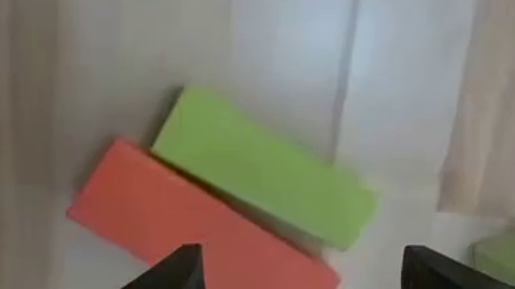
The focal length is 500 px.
The forward distance from the fingertips along the gripper's axis to the green bar near (263, 169) is 5.4 centimeters.
For a straight-on approach to the green bar near (263, 169), shift the end effector 1.1 centimeters left and 0.4 centimeters up.
